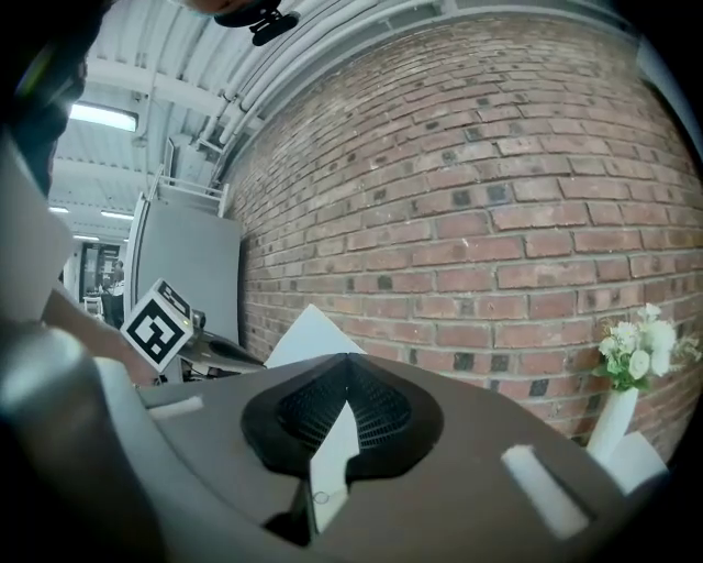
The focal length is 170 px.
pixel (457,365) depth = 29 centimetres
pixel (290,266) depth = 61 centimetres
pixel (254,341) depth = 78 centimetres
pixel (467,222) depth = 30 centimetres
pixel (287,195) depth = 66 centimetres
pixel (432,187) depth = 34 centimetres
